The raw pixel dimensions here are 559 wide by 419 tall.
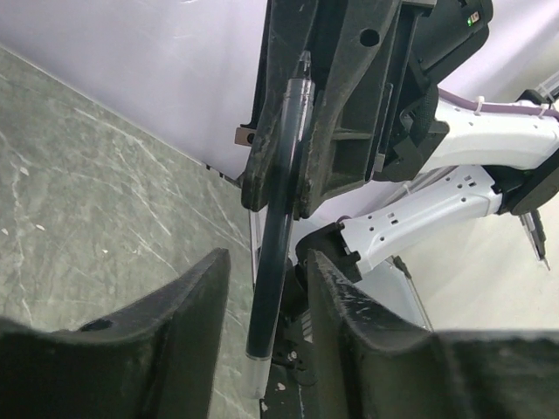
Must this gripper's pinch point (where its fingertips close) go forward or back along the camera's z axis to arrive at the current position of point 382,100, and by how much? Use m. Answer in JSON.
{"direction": "forward", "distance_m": 0.027}

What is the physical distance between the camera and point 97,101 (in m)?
0.578

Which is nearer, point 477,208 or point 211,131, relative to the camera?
point 477,208

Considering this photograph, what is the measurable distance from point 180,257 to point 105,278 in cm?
10.9

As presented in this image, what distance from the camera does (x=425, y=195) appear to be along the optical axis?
47.2 centimetres

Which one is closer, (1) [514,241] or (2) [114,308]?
(2) [114,308]

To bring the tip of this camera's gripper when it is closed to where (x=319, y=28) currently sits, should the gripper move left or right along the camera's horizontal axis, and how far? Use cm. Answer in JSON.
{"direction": "right", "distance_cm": 2.2}

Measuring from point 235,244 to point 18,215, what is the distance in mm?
291

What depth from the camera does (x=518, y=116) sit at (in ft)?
1.245

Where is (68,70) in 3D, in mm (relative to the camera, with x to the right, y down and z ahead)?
(-329, -217, 587)

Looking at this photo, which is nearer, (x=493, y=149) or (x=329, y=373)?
(x=329, y=373)

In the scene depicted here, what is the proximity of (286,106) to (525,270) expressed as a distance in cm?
160.9

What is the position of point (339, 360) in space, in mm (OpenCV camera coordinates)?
(11, 27, 66)

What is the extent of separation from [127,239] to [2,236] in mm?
127

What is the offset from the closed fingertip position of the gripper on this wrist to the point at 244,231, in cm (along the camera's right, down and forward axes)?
(-5.2, 1.9, 47.9)

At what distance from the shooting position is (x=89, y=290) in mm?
376

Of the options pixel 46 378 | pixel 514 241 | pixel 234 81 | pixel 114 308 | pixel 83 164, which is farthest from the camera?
pixel 514 241

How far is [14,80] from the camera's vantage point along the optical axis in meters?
0.485

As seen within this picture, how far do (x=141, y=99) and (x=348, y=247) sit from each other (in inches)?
16.76

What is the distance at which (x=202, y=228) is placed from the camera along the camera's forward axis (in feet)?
1.826

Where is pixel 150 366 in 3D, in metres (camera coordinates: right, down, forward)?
(-0.021, 0.026, 0.061)

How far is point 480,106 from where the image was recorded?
0.358 m

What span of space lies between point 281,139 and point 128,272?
0.359 metres

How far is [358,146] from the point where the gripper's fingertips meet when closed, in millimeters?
68

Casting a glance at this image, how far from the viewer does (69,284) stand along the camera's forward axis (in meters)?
0.366

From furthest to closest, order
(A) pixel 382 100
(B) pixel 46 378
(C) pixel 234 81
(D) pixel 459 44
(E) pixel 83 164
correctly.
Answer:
(C) pixel 234 81 > (E) pixel 83 164 > (D) pixel 459 44 > (A) pixel 382 100 > (B) pixel 46 378

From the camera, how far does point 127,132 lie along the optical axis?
0.578 metres
